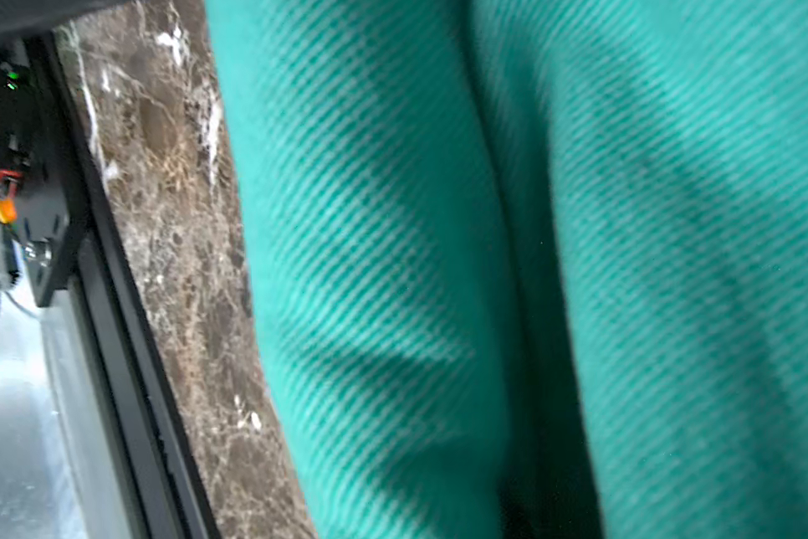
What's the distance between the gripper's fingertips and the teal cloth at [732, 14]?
approximately 8.3 centimetres
